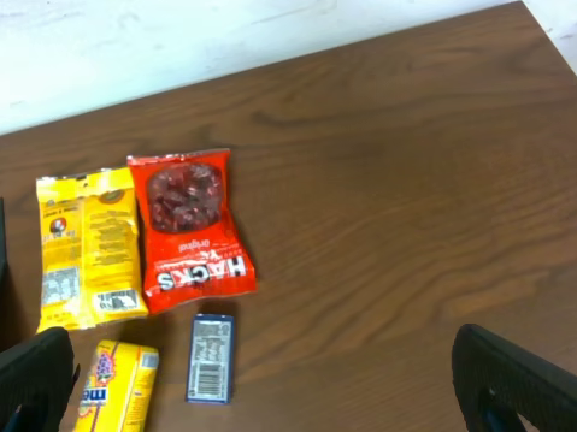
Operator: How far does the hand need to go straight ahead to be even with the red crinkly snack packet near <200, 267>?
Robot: Looking down the gripper's axis, the fingertips are behind the red crinkly snack packet near <200, 267> by 25.8 cm.
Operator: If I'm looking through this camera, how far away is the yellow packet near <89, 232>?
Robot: The z-distance from the camera to the yellow packet near <89, 232> is 39.9 cm.
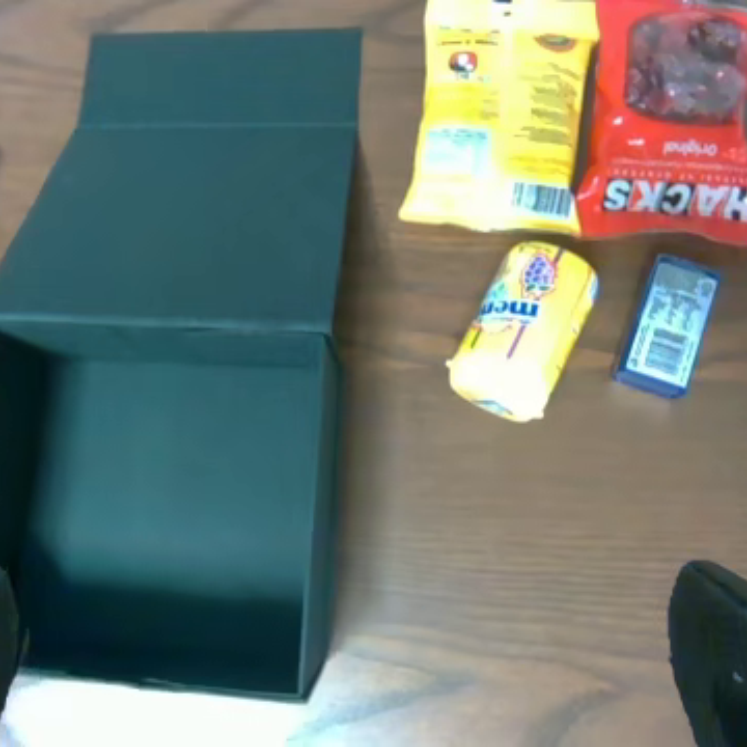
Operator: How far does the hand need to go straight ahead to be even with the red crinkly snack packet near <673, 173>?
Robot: Looking down the gripper's axis, the fingertips are behind the red crinkly snack packet near <673, 173> by 34.4 cm.
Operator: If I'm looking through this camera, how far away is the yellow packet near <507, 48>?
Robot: The z-distance from the camera to the yellow packet near <507, 48> is 42.9 cm.
